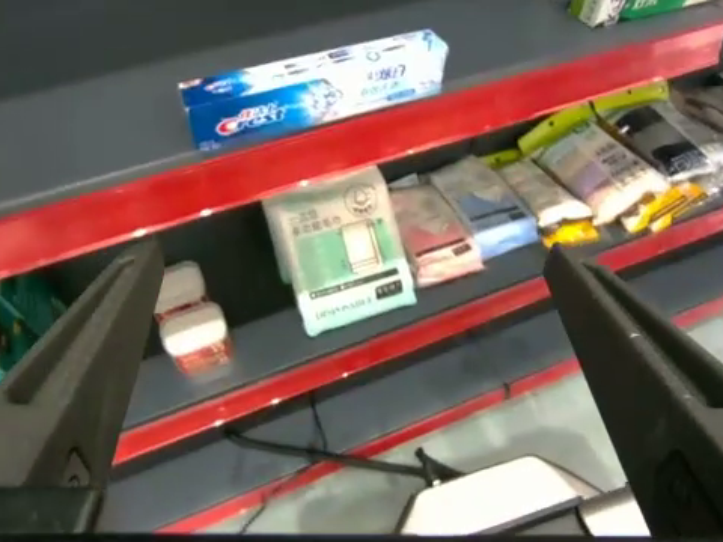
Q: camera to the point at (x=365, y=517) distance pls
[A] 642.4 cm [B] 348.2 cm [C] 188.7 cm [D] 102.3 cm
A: D
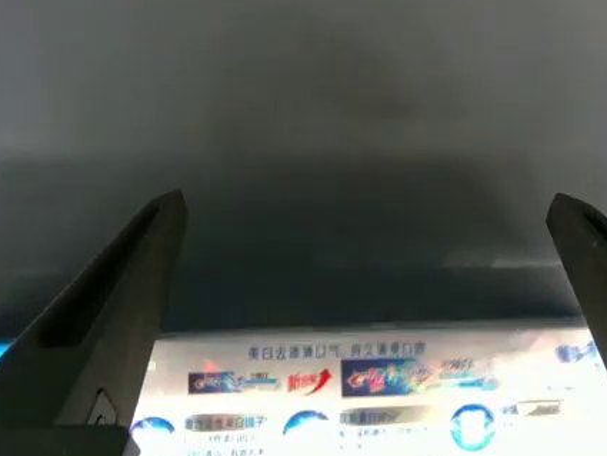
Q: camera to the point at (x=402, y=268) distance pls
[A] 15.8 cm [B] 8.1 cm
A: A
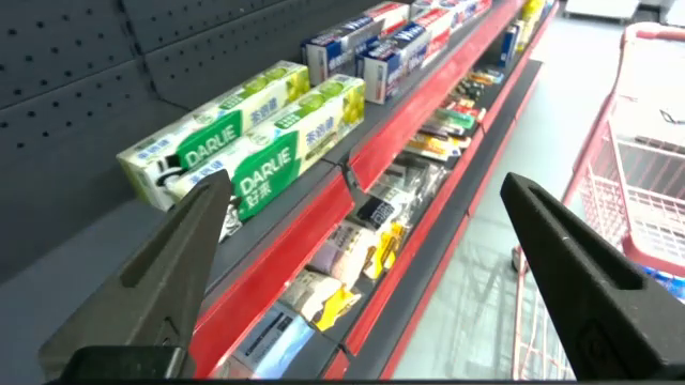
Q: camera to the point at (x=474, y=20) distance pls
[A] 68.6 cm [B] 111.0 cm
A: A
